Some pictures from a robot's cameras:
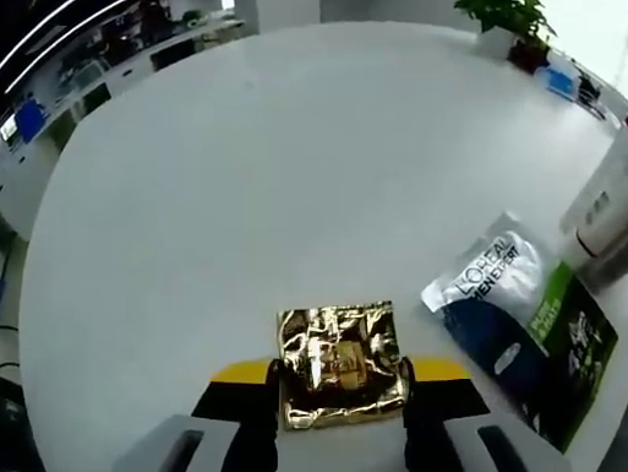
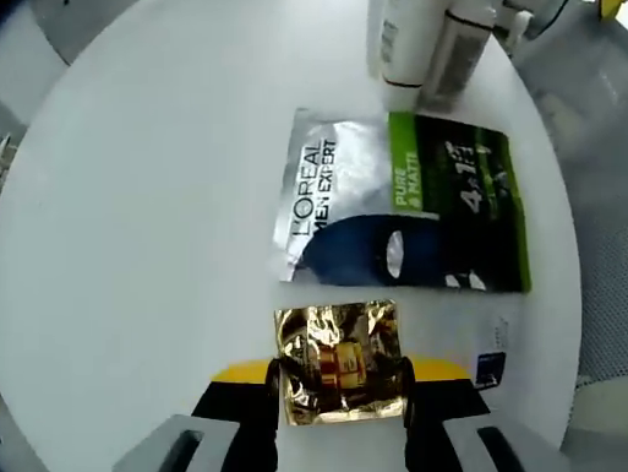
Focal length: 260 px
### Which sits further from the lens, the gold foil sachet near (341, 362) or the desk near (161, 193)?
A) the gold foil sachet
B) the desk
B)

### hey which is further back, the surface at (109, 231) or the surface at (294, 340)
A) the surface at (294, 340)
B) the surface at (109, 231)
B)

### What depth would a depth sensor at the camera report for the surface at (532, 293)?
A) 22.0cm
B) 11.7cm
B)

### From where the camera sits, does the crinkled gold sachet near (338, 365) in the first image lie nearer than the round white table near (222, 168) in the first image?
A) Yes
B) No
A)

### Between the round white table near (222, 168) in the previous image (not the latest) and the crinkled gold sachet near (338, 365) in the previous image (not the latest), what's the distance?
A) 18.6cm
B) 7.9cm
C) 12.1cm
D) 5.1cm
A)

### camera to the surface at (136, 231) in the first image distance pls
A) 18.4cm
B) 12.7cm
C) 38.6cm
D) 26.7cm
A)

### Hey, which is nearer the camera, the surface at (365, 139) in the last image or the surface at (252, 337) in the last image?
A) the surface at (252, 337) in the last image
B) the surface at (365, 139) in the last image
A)

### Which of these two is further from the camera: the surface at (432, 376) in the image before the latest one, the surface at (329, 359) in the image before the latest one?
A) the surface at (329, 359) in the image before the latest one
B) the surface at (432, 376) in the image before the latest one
A)

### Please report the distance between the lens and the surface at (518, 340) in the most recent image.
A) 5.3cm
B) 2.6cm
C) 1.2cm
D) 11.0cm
D)

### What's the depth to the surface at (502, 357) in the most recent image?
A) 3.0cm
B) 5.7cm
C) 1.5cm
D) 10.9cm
D)

